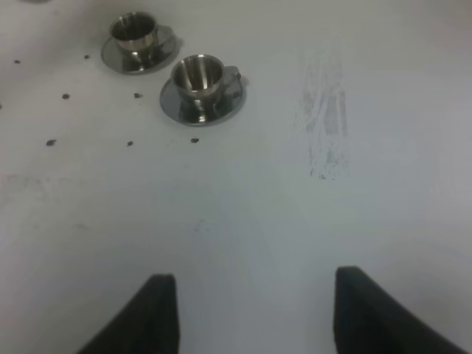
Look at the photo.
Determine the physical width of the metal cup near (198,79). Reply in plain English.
For the metal cup near (198,79), the width is 61 millimetres.
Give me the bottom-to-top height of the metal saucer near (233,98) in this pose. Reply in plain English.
The metal saucer near (233,98) stands 16 millimetres high.
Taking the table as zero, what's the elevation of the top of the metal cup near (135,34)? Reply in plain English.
The top of the metal cup near (135,34) is 41 millimetres above the table.
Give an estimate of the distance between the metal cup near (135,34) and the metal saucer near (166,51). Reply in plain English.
In the real scene, the metal cup near (135,34) and the metal saucer near (166,51) are separated by 42 millimetres, point to point.
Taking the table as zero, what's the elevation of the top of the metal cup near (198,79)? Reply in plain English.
The top of the metal cup near (198,79) is 40 millimetres above the table.
